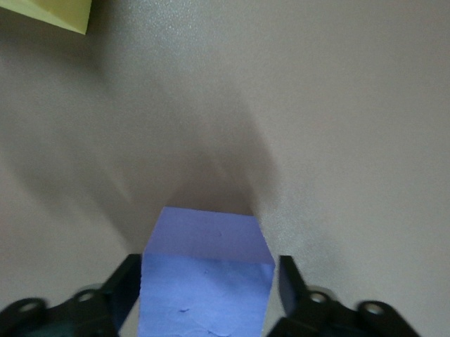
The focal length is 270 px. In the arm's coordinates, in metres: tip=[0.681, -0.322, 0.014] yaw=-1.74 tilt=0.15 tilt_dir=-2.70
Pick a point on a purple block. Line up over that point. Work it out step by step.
Purple block: at (208, 280)
Going straight down, the gripper lands at: (210, 274)
Offset right in the image ~ -0.001 m
Offset up in the image ~ 0.022 m (measured parallel to the ground, though from here the point appears below the landing spot)
Image right, in the arm's axes = (cos(yaw), sin(yaw)) = (cos(-1.74), sin(-1.74)) = (-0.168, -0.986)
Image up, in the arm's axes = (-sin(yaw), cos(yaw)) = (0.986, -0.168)
Move = offset right * image right + offset up * image up = -0.001 * (-0.168, -0.986) + 0.022 * (0.986, -0.168) = (0.022, -0.003) m
Target = tip + move = (0.681, -0.322) + (0.022, -0.003) = (0.703, -0.325) m
Distance to move = sqrt(0.022**2 + (-0.003)**2) = 0.022 m
Lined up to begin with (within 0.02 m)? 0.022 >= 0.02, so no
